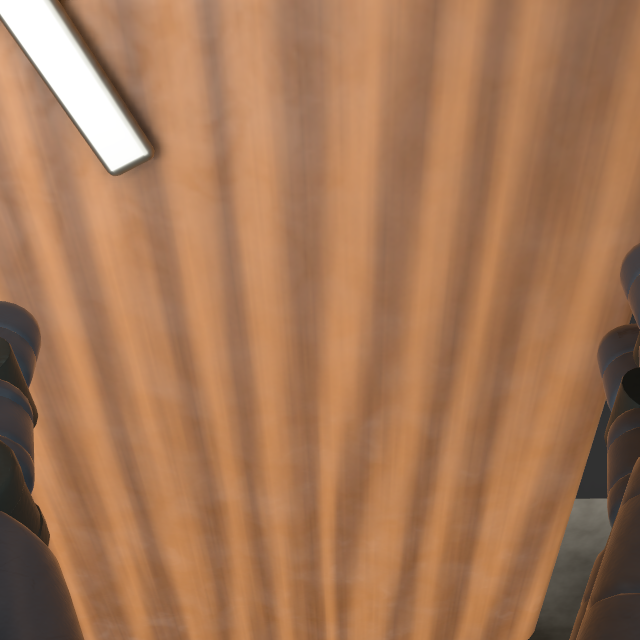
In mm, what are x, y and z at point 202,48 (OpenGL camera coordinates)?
(-68, 158, -347)

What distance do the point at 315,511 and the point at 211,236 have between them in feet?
0.987

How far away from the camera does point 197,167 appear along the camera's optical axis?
38.7cm

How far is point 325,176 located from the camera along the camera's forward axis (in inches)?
15.31

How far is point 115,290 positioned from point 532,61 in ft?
1.042

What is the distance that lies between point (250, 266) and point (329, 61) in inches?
5.82

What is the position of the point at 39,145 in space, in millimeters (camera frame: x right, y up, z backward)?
(-179, 111, -381)

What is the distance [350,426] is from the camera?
0.513 metres

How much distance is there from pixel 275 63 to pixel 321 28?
3.3 cm

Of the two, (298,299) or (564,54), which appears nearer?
(564,54)

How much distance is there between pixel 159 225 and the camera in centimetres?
41.0

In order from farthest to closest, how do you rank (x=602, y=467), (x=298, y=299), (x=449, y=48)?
(x=602, y=467)
(x=298, y=299)
(x=449, y=48)

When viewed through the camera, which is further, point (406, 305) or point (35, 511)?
point (406, 305)

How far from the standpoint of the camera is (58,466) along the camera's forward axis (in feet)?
1.796

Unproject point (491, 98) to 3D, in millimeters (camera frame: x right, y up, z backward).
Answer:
(103, 134, -360)

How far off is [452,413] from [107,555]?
391 millimetres

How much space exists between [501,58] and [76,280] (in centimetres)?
32.2

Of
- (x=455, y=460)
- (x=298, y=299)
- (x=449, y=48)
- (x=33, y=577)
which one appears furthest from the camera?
(x=455, y=460)

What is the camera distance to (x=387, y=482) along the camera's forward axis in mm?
552

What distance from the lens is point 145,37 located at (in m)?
0.344

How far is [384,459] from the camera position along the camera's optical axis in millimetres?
535

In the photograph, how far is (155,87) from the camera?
1.180 ft
